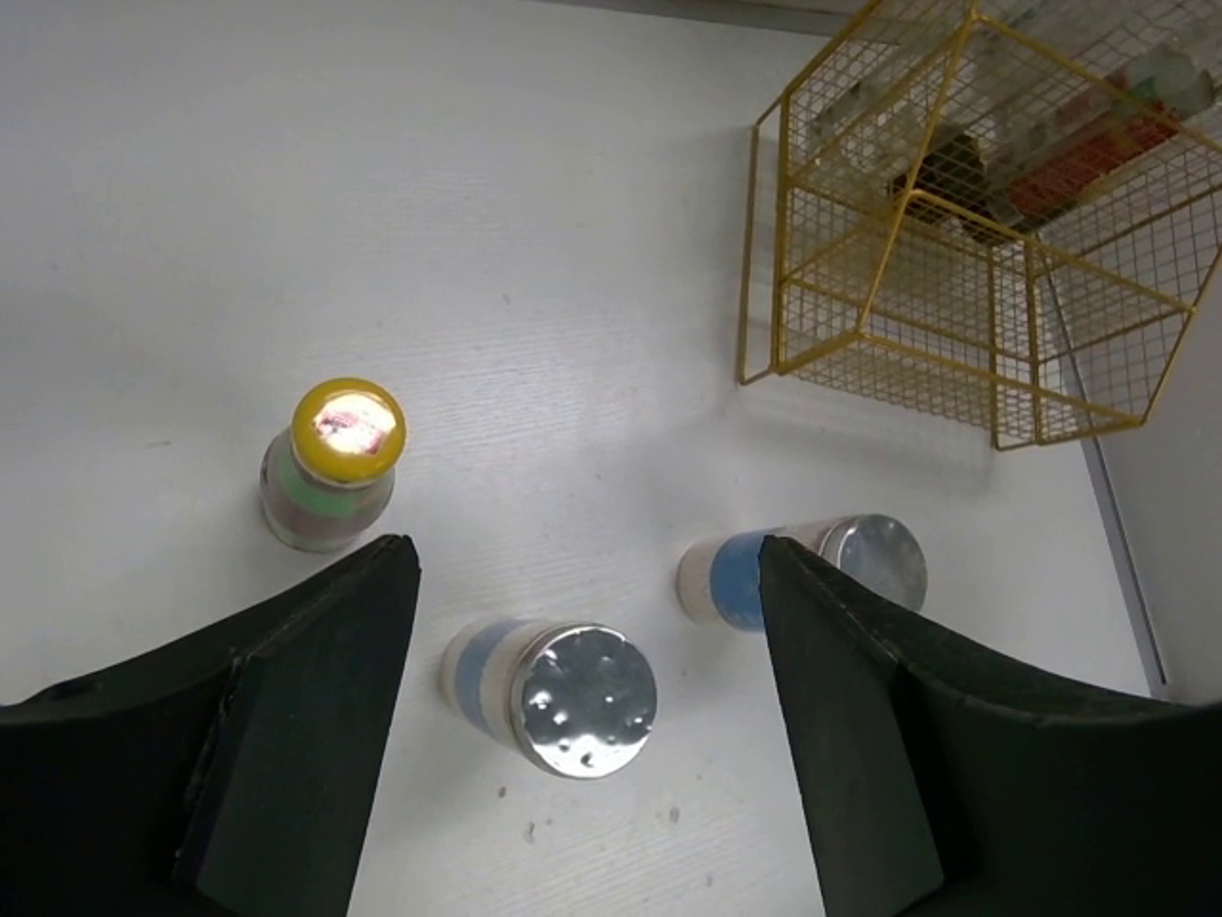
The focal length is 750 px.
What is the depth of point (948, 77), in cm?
38.0
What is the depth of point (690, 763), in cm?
45.2
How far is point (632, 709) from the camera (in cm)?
28.9
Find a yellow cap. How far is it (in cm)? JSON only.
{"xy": [350, 425], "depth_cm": 22.4}
